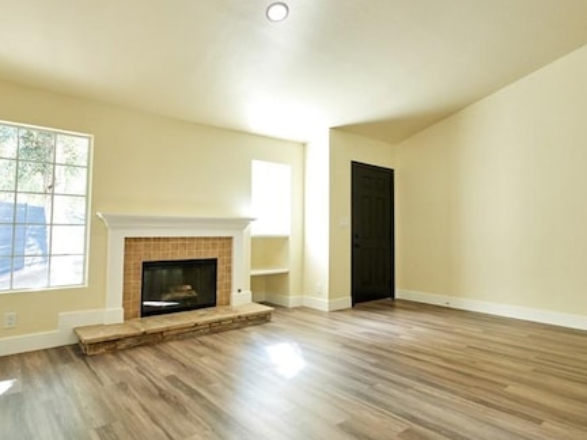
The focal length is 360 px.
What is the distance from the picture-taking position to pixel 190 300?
4379 mm

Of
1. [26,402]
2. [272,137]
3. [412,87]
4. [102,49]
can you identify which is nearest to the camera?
[26,402]

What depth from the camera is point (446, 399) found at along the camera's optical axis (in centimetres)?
239

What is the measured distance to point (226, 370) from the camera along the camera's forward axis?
9.39 feet

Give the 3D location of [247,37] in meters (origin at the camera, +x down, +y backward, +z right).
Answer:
(-1.57, -3.07, -0.39)

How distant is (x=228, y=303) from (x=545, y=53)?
4.81 m

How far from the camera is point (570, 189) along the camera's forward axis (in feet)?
14.0

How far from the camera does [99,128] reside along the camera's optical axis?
146 inches

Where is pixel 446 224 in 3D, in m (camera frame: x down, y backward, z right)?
(0.07, -5.45, 2.30)

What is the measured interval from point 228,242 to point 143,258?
1.08m

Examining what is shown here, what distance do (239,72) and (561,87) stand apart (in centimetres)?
384

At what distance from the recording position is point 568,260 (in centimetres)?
426

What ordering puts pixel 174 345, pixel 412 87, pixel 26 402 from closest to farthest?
pixel 26 402
pixel 174 345
pixel 412 87

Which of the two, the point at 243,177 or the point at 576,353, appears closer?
the point at 576,353

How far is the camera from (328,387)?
2.55 meters

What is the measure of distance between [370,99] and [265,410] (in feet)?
11.9

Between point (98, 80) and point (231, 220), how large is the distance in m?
2.04

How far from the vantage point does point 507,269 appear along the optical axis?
478cm

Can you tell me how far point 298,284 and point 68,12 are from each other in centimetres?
411

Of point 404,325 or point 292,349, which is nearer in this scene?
point 292,349

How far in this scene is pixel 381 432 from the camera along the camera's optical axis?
1985 mm

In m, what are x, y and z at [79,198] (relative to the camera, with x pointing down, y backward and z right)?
(-0.21, -3.64, -2.17)

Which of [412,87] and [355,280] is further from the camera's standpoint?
[355,280]
